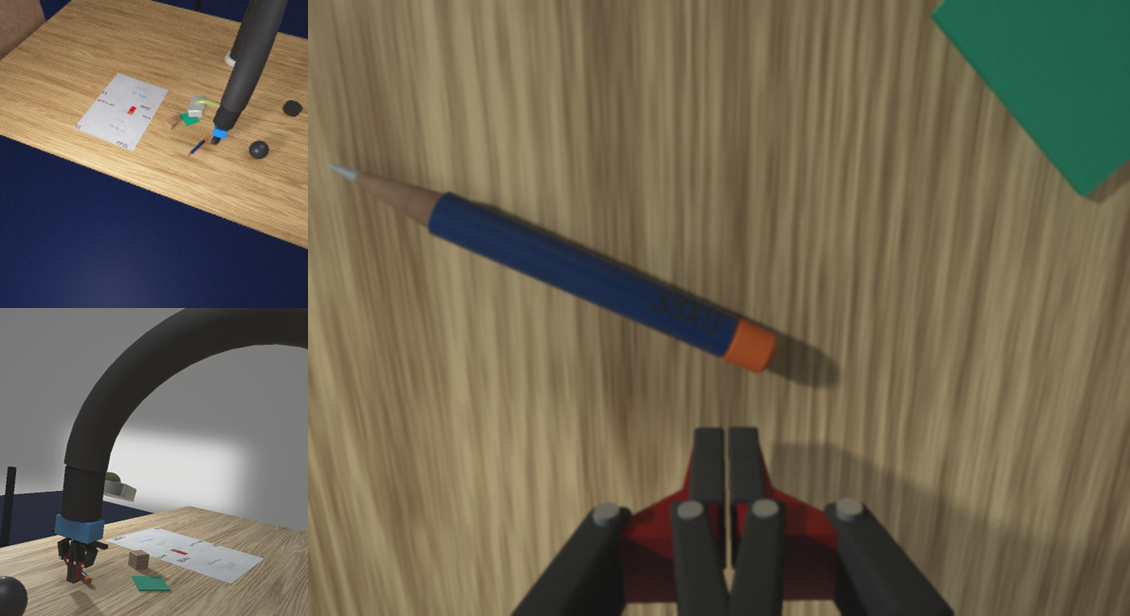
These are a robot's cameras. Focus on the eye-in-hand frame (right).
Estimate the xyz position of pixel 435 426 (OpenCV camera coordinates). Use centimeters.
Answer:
(-7.2, 3.0, 14.5)

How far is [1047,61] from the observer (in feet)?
0.38

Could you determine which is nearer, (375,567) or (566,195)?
(566,195)

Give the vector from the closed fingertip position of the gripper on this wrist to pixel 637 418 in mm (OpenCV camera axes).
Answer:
(-23, -8, 9)

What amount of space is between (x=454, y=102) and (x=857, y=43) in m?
0.09

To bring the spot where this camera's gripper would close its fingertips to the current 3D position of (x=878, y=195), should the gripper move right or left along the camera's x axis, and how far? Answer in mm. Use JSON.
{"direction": "right", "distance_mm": 34}

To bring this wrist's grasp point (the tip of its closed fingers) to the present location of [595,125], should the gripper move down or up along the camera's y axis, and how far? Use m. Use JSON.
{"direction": "up", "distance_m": 0.076}

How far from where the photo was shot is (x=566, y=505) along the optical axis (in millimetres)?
152

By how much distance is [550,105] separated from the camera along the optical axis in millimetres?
122

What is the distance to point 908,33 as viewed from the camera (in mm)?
117

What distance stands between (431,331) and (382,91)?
55 mm

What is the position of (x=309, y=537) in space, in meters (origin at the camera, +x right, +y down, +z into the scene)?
(-0.112, 0.063, 0.156)

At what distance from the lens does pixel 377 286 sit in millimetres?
134

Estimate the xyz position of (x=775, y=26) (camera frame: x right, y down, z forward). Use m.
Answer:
(0.012, -0.058, 0.117)

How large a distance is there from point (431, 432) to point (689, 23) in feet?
0.38

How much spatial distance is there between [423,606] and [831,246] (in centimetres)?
15.2

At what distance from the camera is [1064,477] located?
148mm

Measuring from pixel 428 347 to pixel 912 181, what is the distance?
4.74 inches

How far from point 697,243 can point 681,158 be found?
19 mm

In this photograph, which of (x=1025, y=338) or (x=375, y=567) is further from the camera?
(x=375, y=567)

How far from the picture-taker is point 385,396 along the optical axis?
14.3cm

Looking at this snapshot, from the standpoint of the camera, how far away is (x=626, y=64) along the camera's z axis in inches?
4.70

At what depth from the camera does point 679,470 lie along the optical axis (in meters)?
0.15

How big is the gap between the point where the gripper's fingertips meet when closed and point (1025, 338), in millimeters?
77
